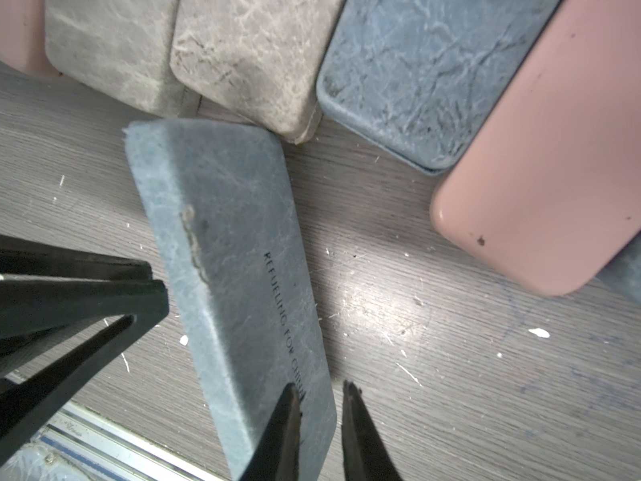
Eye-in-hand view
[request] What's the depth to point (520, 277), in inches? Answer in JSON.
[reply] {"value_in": 4.2}
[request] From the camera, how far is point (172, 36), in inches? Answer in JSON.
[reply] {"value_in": 4.7}
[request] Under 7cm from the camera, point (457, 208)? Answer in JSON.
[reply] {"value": false}
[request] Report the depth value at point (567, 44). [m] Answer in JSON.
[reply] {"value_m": 0.085}
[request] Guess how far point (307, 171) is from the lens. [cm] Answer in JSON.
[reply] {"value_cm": 15.1}
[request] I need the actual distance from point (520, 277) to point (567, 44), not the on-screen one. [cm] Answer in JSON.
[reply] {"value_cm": 7.7}
